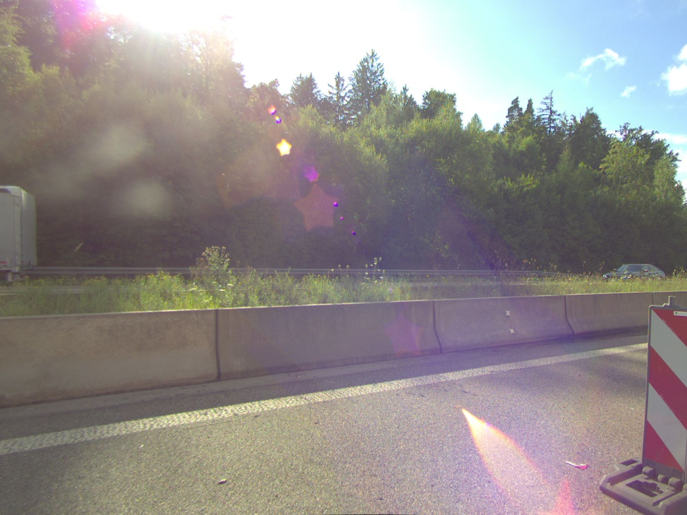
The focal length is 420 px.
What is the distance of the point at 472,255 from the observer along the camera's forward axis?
36138mm

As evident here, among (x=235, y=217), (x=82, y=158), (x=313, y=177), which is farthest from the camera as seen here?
(x=313, y=177)

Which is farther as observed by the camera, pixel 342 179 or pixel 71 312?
pixel 342 179

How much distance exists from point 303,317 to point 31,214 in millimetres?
12565

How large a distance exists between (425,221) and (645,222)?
108ft

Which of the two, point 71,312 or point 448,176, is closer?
point 71,312

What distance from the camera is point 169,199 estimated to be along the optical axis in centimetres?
2504

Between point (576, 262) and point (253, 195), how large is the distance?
35.1 metres

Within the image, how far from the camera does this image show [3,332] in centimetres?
457

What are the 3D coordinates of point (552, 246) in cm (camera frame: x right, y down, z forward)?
(2191, -116, 4278)

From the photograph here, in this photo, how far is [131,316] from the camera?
509 cm

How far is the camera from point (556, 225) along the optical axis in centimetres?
4241

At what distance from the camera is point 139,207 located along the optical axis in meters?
24.0

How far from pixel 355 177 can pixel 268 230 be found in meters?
7.16

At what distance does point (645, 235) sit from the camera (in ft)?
158

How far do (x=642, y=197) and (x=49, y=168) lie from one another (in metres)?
57.0

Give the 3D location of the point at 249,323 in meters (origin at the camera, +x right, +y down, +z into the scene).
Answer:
(-1.23, 0.85, 5.71)

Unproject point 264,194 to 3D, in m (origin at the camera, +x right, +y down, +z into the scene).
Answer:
(-4.95, -3.83, 27.22)

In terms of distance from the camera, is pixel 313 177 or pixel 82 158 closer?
pixel 82 158

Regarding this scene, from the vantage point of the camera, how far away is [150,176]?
2403 cm

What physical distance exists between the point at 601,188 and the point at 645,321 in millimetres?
53667

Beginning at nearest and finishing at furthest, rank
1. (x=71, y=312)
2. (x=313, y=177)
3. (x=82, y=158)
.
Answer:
(x=71, y=312) < (x=82, y=158) < (x=313, y=177)

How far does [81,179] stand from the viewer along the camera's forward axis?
2261 cm
